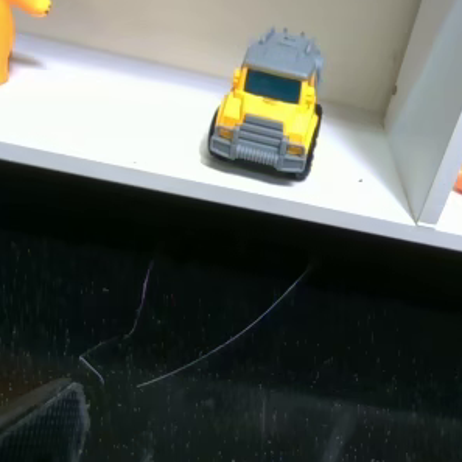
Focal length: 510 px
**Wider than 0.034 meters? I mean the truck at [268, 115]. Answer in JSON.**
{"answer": true}

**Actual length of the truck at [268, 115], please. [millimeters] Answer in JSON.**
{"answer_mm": 77}

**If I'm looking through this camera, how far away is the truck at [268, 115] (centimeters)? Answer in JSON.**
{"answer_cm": 27.9}

